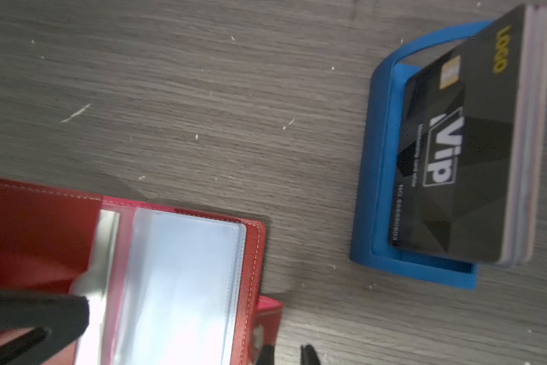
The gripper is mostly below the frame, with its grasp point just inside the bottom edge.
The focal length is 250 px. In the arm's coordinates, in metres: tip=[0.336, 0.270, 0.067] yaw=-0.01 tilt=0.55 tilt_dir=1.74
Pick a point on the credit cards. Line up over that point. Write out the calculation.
Credit cards: pixel (462, 155)
Going straight down, the gripper lands at: (297, 314)
Error right in the image ≈ 0.071 m
Error up in the image ≈ 0.075 m
Image right, in the arm's axes = (cos(yaw), sin(yaw)) = (cos(-0.01), sin(-0.01)) = (1.000, -0.010)
Image up, in the arm's axes = (-sin(yaw), cos(yaw)) = (0.010, 1.000)
Move = error right × image right + error up × image up = 0.071 × (1.000, -0.010) + 0.075 × (0.010, 1.000) = (0.072, 0.074) m
Goal = tip + move = (0.336, 0.270) + (0.072, 0.074) = (0.408, 0.344) m
Length of the move = √(0.072² + 0.074²) = 0.103 m
Lined up to begin with (within 0.02 m)? 0.103 ≥ 0.02, so no
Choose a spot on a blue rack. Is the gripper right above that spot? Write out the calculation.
Blue rack: pixel (372, 193)
Going straight down, the gripper lands at: (297, 314)
Error right in the image ≈ 0.041 m
Error up in the image ≈ 0.064 m
Image right, in the arm's axes = (cos(yaw), sin(yaw)) = (cos(-0.01), sin(-0.01)) = (1.000, -0.010)
Image up, in the arm's axes = (-sin(yaw), cos(yaw)) = (0.010, 1.000)
Move = error right × image right + error up × image up = 0.041 × (1.000, -0.010) + 0.064 × (0.010, 1.000) = (0.042, 0.064) m
Goal = tip + move = (0.336, 0.270) + (0.042, 0.064) = (0.378, 0.334) m
Length of the move = √(0.042² + 0.064²) = 0.077 m
Lined up (within 0.02 m)? 0.077 ≥ 0.02, so no
